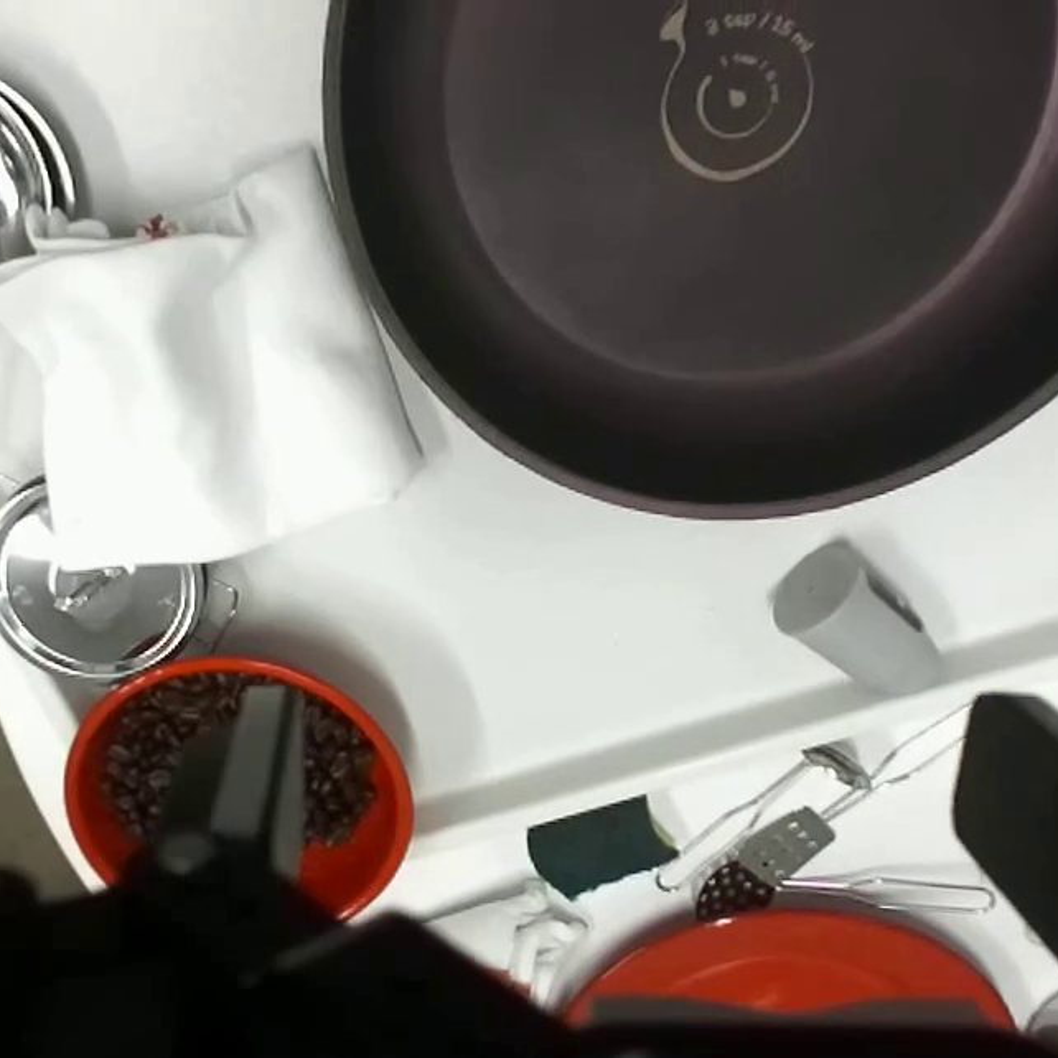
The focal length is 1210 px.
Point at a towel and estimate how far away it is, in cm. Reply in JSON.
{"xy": [215, 379], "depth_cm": 48.7}
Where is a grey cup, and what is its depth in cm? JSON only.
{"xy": [857, 617], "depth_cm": 51.3}
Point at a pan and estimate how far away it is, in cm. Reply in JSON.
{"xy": [742, 248], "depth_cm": 48.7}
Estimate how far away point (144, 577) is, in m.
0.541
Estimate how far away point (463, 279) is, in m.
0.489
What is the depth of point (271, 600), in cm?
58.8
